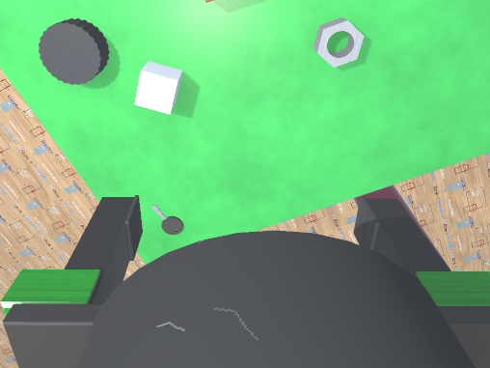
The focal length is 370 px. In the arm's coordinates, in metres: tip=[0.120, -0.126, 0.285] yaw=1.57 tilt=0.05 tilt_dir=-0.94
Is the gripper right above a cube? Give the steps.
Cube: pixel (158, 87)
Spot straight below the gripper: (243, 54)
Error right in the picture: about -0.080 m
Error up in the picture: about -0.024 m
Picture right, in the arm's axes = (cos(yaw), sin(yaw)) = (cos(1.57), sin(1.57)) = (0.001, 1.000)
Picture up, in the arm's axes = (-sin(yaw), cos(yaw)) = (-1.000, 0.001)
Move = error right * picture right + error up * picture up = -0.080 * (0.001, 1.000) + (-0.024) * (-1.000, 0.001) = (0.024, -0.080) m
Goal = tip + move = (0.120, -0.126) + (0.024, -0.080) = (0.144, -0.206) m
Distance to move = sqrt(0.024^2 + (-0.080)^2) = 0.084 m
Lined up (within 0.02 m)? 0.084 >= 0.02, so no
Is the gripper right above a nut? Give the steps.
Nut: pixel (347, 50)
Spot straight below the gripper: (243, 54)
Error right in the picture: about 0.101 m
Error up in the picture: about 0.008 m
Picture right, in the arm's axes = (cos(yaw), sin(yaw)) = (cos(1.57), sin(1.57)) = (0.001, 1.000)
Picture up, in the arm's axes = (-sin(yaw), cos(yaw)) = (-1.000, 0.001)
Move = error right * picture right + error up * picture up = 0.101 * (0.001, 1.000) + 0.008 * (-1.000, 0.001) = (-0.008, 0.101) m
Goal = tip + move = (0.120, -0.126) + (-0.008, 0.101) = (0.112, -0.025) m
Distance to move = sqrt((-0.008)^2 + 0.101^2) = 0.101 m
Lined up (within 0.02 m)? 0.101 >= 0.02, so no
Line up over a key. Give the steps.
Key: pixel (169, 222)
Spot straight below the gripper: (243, 54)
Error right in the picture: about -0.088 m
Error up in the picture: about -0.215 m
Picture right, in the arm's axes = (cos(yaw), sin(yaw)) = (cos(1.57), sin(1.57)) = (0.001, 1.000)
Picture up, in the arm's axes = (-sin(yaw), cos(yaw)) = (-1.000, 0.001)
Move = error right * picture right + error up * picture up = -0.088 * (0.001, 1.000) + (-0.215) * (-1.000, 0.001) = (0.215, -0.088) m
Goal = tip + move = (0.120, -0.126) + (0.215, -0.088) = (0.335, -0.214) m
Distance to move = sqrt(0.215^2 + (-0.088)^2) = 0.232 m
Lined up already (within 0.02 m)? 0.232 >= 0.02, so no
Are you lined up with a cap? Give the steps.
Cap: pixel (73, 51)
Spot straight below the gripper: (243, 54)
Error right in the picture: about -0.162 m
Error up in the picture: about 0.007 m
Picture right, in the arm's axes = (cos(yaw), sin(yaw)) = (cos(1.57), sin(1.57)) = (0.001, 1.000)
Picture up, in the arm's axes = (-sin(yaw), cos(yaw)) = (-1.000, 0.001)
Move = error right * picture right + error up * picture up = -0.162 * (0.001, 1.000) + 0.007 * (-1.000, 0.001) = (-0.007, -0.162) m
Goal = tip + move = (0.120, -0.126) + (-0.007, -0.162) = (0.113, -0.288) m
Distance to move = sqrt((-0.007)^2 + (-0.162)^2) = 0.162 m
Lined up (within 0.02 m)? 0.162 >= 0.02, so no
